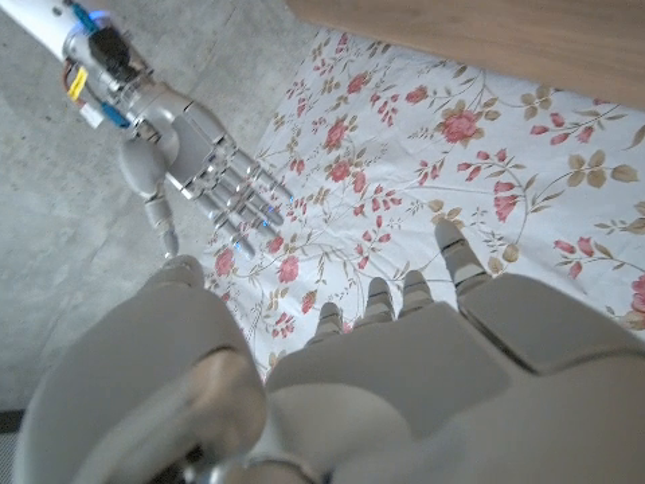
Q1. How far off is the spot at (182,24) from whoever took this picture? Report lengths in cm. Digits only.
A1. 76.9

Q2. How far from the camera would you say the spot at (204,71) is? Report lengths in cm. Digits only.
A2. 84.6

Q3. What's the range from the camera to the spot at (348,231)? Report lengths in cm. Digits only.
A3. 60.0

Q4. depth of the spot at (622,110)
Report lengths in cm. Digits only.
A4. 38.2

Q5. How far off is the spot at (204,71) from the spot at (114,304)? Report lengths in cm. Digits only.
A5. 79.1

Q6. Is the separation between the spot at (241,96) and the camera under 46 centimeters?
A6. no

